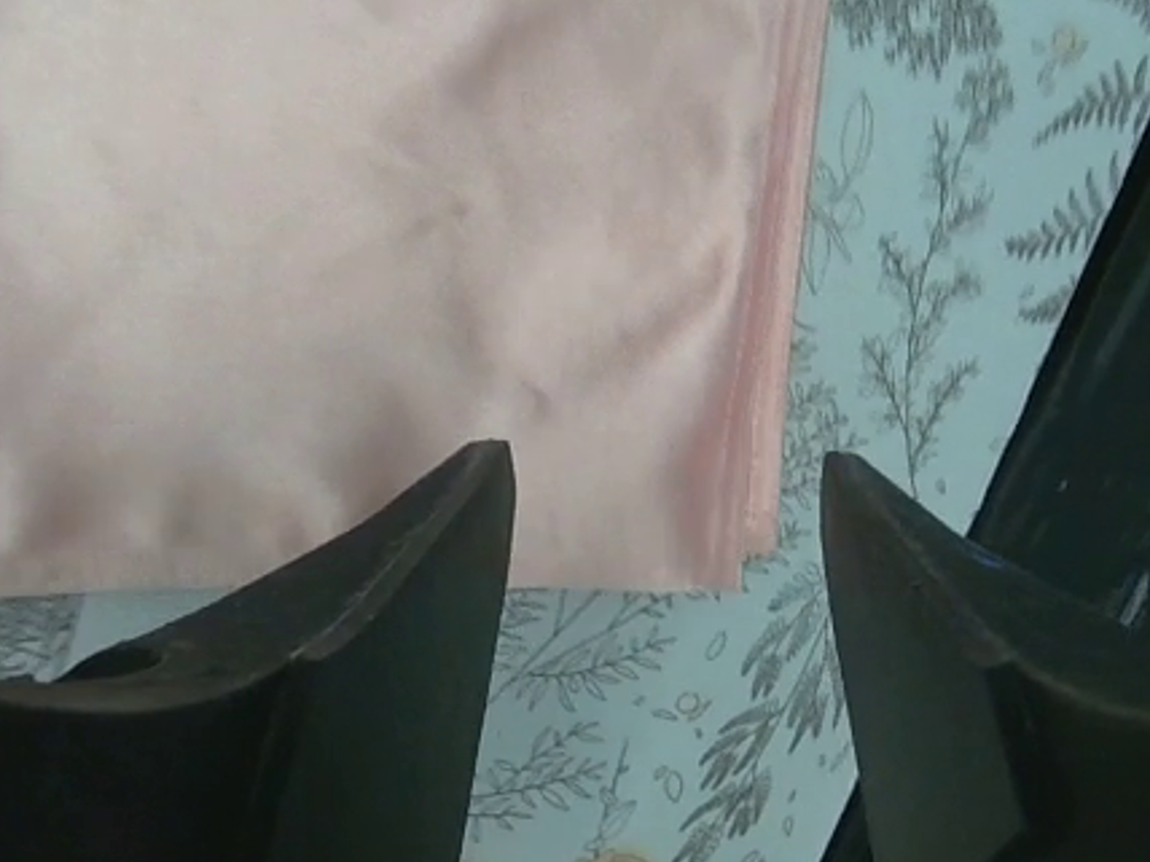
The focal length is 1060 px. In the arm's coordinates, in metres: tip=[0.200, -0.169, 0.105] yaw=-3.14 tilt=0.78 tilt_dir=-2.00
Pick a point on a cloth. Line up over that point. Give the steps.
Cloth: pixel (326, 63)
Spot straight below the gripper: (511, 359)
Gap right in the picture: about -0.036 m
Gap up in the picture: about 0.062 m
Picture right, in the arm's axes = (cos(yaw), sin(yaw)) = (cos(-3.14), sin(-3.14)) = (-1.000, -0.002)
Picture up, in the arm's axes = (-sin(yaw), cos(yaw)) = (0.002, -1.000)
Move = gap right * picture right + gap up * picture up = -0.036 * (-1.000, -0.002) + 0.062 * (0.002, -1.000) = (0.036, -0.062) m
New position = tip + move = (0.200, -0.169) + (0.036, -0.062) = (0.236, -0.231) m
Length of the move = sqrt(0.036^2 + (-0.062)^2) = 0.072 m
Already lined up (within 0.02 m)? 0.072 >= 0.02, so no
